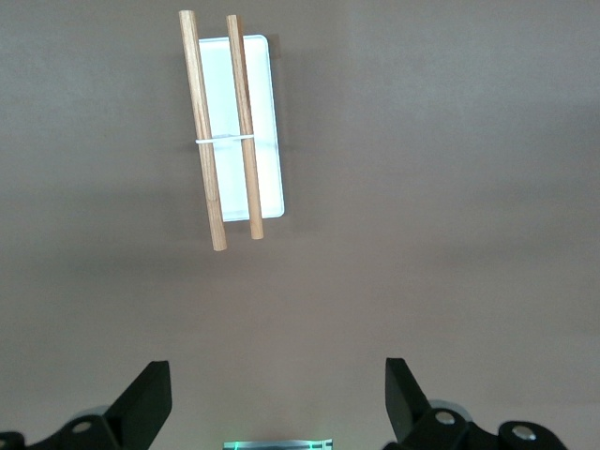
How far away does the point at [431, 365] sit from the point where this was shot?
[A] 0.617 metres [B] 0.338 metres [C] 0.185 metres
A
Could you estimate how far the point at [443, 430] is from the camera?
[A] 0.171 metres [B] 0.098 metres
B
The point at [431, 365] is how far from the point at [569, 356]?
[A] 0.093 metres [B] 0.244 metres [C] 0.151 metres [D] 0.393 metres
B
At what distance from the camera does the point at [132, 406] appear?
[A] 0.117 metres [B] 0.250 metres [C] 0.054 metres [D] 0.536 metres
A
